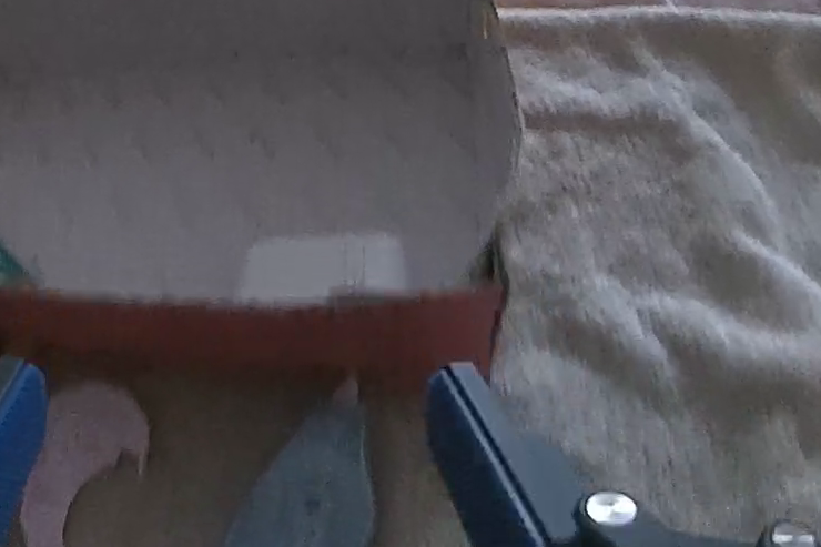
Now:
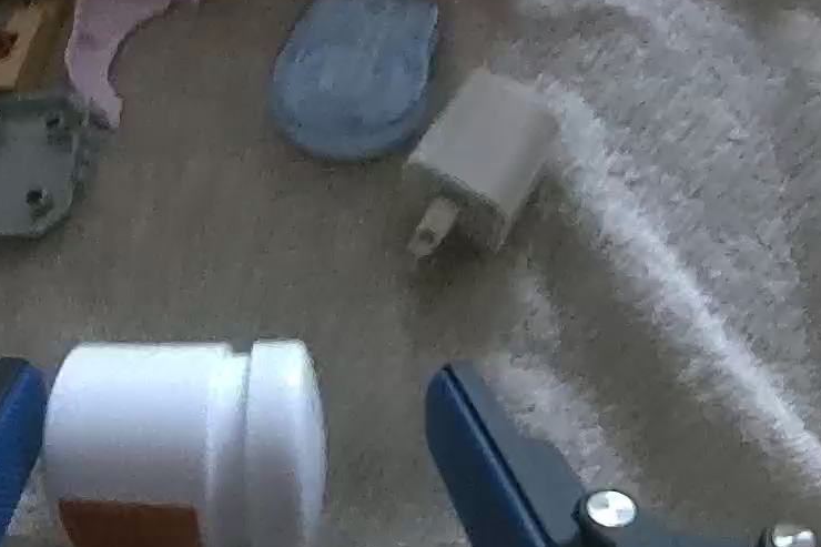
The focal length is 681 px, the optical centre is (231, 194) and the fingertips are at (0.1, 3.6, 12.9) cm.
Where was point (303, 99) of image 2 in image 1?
out of view
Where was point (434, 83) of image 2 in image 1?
out of view
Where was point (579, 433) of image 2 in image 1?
out of view
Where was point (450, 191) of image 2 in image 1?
out of view
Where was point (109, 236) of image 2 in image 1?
out of view
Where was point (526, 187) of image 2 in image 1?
out of view
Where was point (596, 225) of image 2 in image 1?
out of view
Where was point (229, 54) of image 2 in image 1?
[175, 523]
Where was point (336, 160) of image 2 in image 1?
out of view
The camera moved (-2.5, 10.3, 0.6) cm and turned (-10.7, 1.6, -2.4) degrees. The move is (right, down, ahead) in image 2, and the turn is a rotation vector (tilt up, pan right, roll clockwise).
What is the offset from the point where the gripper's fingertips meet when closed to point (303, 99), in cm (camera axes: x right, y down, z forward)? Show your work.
In image 1: out of view, so can't triangulate
Estimated depth ≈ 16.8 cm
Right of the camera = (x − centre x) × depth / focal length = (303 − 231) × 16.8 / 681 = 1.8 cm
Down from the camera = (y − centre y) × depth / focal length = (99 − 194) × 16.8 / 681 = -2.3 cm
From the fingertips = (right, down, depth) − fingertips = (1.8, -2.3, 16.8) − (0.1, 3.6, 12.9) = (1.7, -5.9, 3.9) cm
Between the fingers? no
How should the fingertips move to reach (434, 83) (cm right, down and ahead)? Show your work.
In image 1: out of view, so can't triangulate
Estimated depth ≈ 17.4 cm
Right of the camera ≈ 5.4 cm
Down from the camera ≈ -3.0 cm
From the fingertips = (right, down, depth) − fingertips = (5.4, -3.0, 17.4) − (0.1, 3.6, 12.9) = (5.3, -6.6, 4.5) cm
Between the fingers? no
